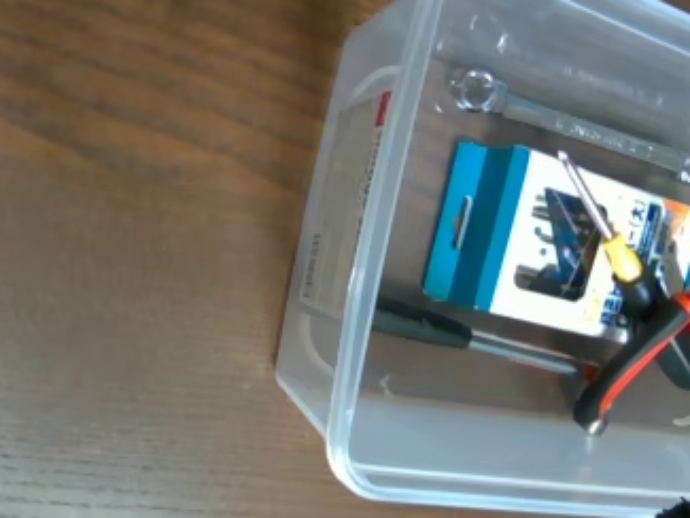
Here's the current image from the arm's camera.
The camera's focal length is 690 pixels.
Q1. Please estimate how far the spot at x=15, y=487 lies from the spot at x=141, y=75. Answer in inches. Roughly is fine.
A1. 7

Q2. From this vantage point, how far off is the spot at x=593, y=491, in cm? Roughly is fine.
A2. 27

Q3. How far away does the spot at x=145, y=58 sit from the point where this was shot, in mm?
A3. 274

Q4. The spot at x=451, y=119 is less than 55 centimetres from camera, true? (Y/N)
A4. Y.

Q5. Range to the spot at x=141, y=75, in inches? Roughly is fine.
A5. 11

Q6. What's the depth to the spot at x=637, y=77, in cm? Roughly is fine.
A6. 32

